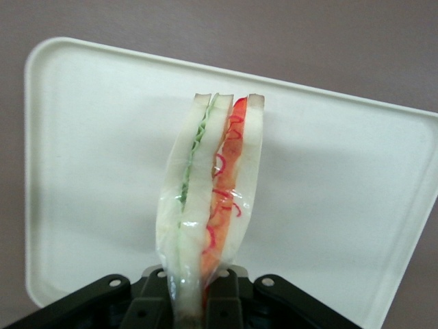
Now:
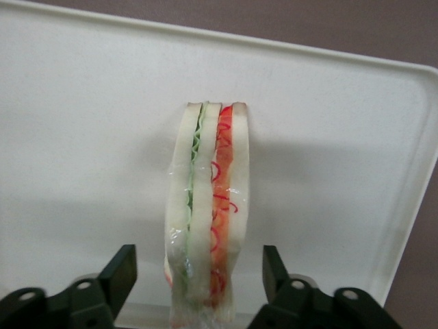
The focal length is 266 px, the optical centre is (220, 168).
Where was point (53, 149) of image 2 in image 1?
[111, 168]
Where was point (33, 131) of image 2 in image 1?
[95, 152]
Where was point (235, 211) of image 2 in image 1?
moved
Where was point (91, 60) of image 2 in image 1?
[151, 94]
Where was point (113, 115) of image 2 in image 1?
[166, 141]
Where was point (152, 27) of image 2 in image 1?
[207, 70]
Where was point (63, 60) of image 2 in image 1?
[127, 93]
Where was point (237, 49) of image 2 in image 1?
[277, 91]
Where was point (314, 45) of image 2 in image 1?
[341, 90]
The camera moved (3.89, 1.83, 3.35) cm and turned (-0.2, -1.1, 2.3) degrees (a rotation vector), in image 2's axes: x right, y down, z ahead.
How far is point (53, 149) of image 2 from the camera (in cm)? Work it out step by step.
Match in image 1: (111, 168)
Lens distortion: small
Corrected for the turn = (111, 168) rotated by (0.2, 1.1, -2.3) degrees = (117, 171)
Disparity in x = 117 − 53 = 64 px
Pixels from centre = 117 − 220 = -103 px
Depth = (focal length × move right − pixels from centre × move ahead) ÷ disparity = (266 × 3.89 − (-103) × 3.35) ÷ 64 = (1034.74 − (-345.05)) ÷ 64 = 1379.79 ÷ 64 = 21.6 cm
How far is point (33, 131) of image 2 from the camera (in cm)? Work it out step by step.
Match in image 1: (95, 152)
Lens distortion: small
Corrected for the turn = (95, 152) rotated by (0.2, 1.1, -2.3) degrees = (101, 156)
Disparity in x = 101 − 33 = 68 px
Pixels from centre = 101 − 220 = -119 px
Depth = (focal length × move right − pixels from centre × move ahead) ÷ disparity = (266 × 3.89 − (-119) × 3.35) ÷ 68 = (1034.74 − (-398.65)) ÷ 68 = 1433.39 ÷ 68 = 21.1 cm
